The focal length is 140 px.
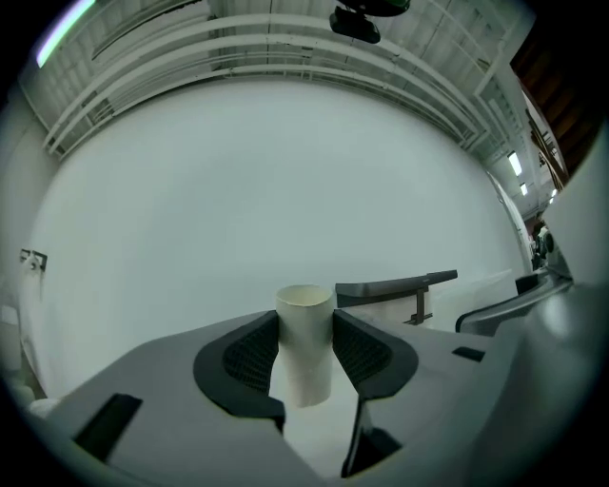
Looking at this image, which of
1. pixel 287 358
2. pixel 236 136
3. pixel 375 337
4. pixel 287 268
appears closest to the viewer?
pixel 375 337

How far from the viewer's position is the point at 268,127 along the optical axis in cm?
43.1

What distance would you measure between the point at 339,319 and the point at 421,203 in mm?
553

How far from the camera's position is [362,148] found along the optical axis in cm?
47.1

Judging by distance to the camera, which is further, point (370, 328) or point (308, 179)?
point (308, 179)

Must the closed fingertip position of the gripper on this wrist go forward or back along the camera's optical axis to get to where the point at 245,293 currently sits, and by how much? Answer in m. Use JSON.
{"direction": "forward", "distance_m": 0.141}

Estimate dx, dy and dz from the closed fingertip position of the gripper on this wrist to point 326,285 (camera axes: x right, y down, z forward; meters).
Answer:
(0.038, 0.035, 0.171)

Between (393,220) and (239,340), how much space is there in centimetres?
43.3

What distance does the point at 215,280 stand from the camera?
0.249m

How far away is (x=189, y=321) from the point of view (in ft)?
0.703

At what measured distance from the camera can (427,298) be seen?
30.5cm

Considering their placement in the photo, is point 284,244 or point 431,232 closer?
point 284,244

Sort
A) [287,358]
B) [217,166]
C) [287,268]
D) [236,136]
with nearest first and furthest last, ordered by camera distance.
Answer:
[287,358]
[287,268]
[217,166]
[236,136]

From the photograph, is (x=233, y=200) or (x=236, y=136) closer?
(x=233, y=200)

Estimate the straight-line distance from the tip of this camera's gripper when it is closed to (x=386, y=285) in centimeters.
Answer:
15.0

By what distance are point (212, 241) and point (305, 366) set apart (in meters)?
0.281

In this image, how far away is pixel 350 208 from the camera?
1.153 ft

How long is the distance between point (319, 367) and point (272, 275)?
0.192 meters

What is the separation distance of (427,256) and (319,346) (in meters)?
0.440

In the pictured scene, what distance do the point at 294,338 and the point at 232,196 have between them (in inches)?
12.76

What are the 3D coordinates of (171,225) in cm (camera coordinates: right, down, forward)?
(-31.1, -3.8, 26.6)

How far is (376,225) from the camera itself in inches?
13.71

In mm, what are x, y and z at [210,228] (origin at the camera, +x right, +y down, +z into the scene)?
(-202, -29, 279)

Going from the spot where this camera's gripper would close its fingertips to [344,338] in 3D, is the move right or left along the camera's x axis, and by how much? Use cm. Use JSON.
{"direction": "right", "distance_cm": 2.1}

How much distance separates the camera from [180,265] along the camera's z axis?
0.800 ft

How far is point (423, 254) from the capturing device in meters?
0.350

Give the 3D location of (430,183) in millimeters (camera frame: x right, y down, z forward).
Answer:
(575, -270, 502)
